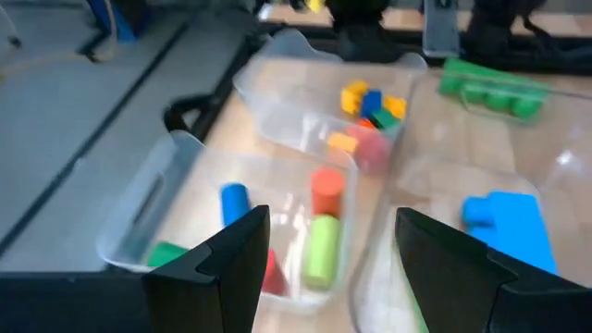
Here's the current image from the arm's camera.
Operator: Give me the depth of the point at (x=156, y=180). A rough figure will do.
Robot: 321 mm
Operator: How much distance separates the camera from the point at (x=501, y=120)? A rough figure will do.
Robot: 385 mm
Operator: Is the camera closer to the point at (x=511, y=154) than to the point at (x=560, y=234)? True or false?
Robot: false
